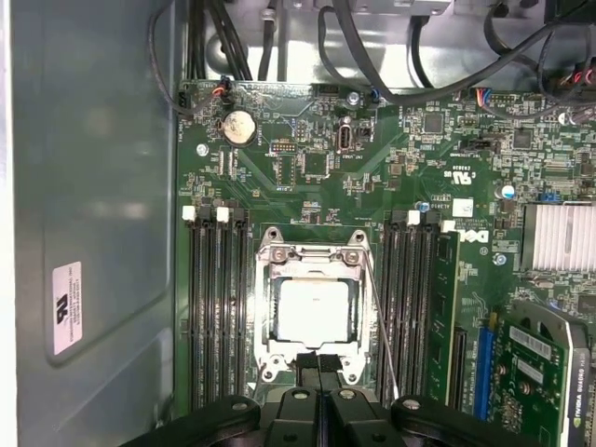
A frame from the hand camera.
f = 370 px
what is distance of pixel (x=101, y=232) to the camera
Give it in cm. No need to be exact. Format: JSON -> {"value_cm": 15}
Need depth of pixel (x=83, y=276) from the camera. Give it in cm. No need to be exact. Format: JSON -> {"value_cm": 14}
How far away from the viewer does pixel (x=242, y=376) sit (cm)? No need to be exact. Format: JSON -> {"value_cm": 25}
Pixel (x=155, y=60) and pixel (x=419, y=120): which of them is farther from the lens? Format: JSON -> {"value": "pixel (x=419, y=120)"}
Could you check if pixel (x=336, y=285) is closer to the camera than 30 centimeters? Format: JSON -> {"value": true}
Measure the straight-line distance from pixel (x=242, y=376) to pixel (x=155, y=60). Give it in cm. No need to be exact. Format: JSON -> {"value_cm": 20}
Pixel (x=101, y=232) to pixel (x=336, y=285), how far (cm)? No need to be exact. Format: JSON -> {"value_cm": 14}
